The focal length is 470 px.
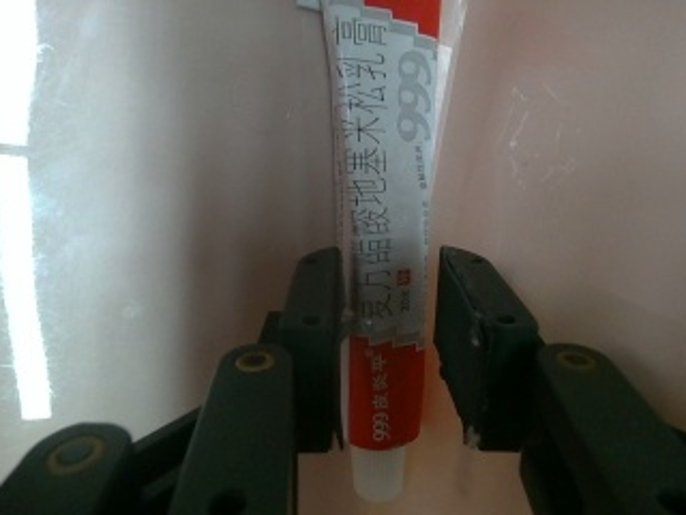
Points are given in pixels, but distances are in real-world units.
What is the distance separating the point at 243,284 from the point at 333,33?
59 mm

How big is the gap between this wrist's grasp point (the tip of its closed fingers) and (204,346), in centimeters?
4.7

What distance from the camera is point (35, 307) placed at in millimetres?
97

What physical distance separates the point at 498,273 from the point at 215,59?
7.4cm

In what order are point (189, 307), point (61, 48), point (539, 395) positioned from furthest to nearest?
point (189, 307)
point (61, 48)
point (539, 395)

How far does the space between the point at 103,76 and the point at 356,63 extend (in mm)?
51

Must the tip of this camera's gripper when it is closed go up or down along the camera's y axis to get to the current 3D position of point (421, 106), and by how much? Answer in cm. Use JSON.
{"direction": "up", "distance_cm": 3.6}

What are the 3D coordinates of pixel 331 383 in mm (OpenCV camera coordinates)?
(-2, 20, 75)

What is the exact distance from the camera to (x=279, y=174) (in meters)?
0.109

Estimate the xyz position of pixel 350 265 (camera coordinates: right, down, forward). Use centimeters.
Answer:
(0.2, 0.2, 9.5)

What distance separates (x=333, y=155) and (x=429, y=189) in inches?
0.84

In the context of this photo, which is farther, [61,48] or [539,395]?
[61,48]

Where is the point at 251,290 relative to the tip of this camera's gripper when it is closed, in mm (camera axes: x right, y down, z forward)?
(-33, 2, 1)

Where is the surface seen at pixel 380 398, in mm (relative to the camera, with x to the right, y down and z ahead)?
(8, 30, 98)

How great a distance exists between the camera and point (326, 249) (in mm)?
98

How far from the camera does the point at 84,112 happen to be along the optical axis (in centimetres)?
9.2

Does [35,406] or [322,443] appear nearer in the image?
[322,443]

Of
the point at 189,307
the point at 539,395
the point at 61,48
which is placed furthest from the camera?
the point at 189,307

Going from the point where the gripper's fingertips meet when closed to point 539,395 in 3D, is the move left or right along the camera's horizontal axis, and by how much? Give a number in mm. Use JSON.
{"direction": "right", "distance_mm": 18}

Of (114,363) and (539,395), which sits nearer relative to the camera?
(539,395)

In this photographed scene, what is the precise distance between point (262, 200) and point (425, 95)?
44 mm

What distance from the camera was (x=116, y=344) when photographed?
10.5cm

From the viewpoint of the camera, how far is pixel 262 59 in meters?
0.102

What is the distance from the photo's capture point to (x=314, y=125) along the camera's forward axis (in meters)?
0.102

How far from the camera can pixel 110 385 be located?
0.107 metres

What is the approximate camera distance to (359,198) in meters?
0.092
